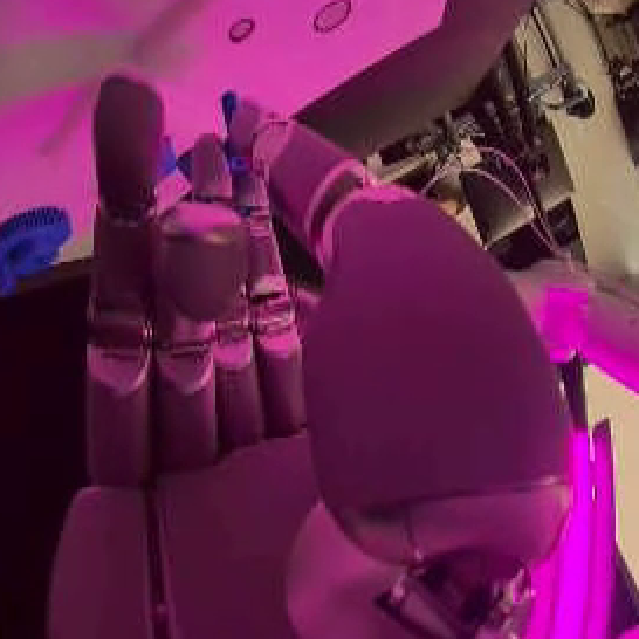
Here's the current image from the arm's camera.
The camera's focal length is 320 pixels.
### What's the distance from my viewpoint to the point at [551, 303]?
A. 39.5 cm B. 71.6 cm
A.

### What's the spatial distance between the point at [429, 85] and the point at [551, 303]?
A. 7.7 cm B. 61.8 cm C. 30.8 cm D. 15.4 cm
C.

### depth from camera for the point at [36, 218]
A. 14.9 cm B. 9.5 cm
A.

### Tell me which of the point at [429, 85] and the point at [558, 12] sits nearer to the lens.
A. the point at [558, 12] B. the point at [429, 85]
B.

### For the point at [387, 24] and the point at [476, 15], which is farther from the camera?
A. the point at [387, 24] B. the point at [476, 15]
B.

